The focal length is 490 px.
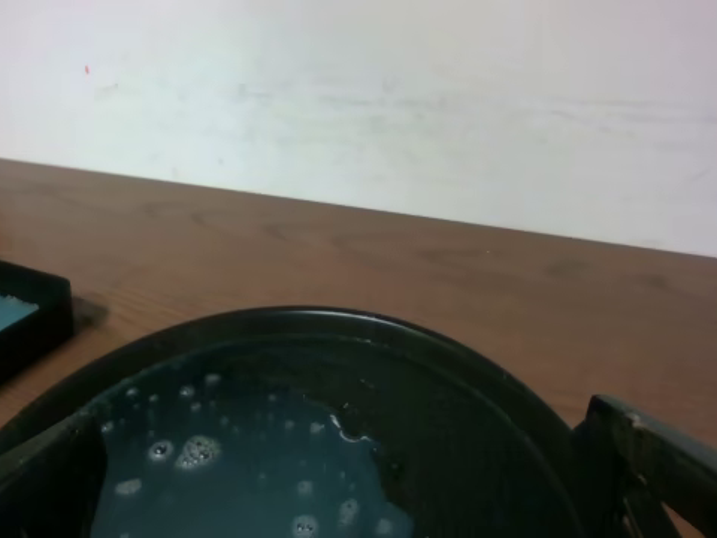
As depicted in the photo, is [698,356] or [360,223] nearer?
[698,356]

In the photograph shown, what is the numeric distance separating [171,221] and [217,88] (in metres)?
0.19

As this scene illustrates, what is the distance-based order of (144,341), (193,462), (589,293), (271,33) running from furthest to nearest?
(271,33) > (589,293) > (144,341) > (193,462)

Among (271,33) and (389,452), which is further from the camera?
(271,33)

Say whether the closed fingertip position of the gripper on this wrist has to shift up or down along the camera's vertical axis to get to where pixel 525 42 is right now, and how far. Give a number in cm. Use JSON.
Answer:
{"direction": "up", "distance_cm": 26.9}

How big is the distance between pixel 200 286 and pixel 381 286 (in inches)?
7.09

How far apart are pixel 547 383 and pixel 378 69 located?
39.1 centimetres

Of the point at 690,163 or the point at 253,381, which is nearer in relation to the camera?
the point at 253,381

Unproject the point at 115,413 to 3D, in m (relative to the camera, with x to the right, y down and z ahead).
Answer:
(-0.166, 0.099, 0.320)

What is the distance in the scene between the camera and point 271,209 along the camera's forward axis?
646 millimetres

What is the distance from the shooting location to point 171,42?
0.64 meters

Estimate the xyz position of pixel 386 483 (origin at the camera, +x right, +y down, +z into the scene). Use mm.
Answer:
(15, 123, 280)

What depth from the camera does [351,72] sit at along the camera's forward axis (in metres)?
0.57

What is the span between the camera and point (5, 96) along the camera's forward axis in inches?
30.94

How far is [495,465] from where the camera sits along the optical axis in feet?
0.96

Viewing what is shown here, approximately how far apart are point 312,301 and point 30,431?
9.60 inches

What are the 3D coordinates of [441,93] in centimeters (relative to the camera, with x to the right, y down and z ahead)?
(9.3, -19.9, 55.4)

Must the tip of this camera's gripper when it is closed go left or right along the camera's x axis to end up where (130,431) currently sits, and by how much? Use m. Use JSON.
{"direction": "left", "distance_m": 0.143}

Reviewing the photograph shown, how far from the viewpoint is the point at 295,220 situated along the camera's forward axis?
0.62 metres

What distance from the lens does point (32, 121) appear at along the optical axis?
0.79 meters

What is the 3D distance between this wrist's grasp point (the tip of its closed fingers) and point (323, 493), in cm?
20.1

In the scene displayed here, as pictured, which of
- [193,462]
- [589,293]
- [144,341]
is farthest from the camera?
[589,293]

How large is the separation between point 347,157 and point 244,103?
0.521ft

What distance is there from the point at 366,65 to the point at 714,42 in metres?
0.34

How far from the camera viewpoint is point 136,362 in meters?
0.35

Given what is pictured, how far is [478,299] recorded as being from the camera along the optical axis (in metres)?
0.46

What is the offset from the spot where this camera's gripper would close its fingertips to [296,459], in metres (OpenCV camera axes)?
(-0.032, 0.081, 0.197)
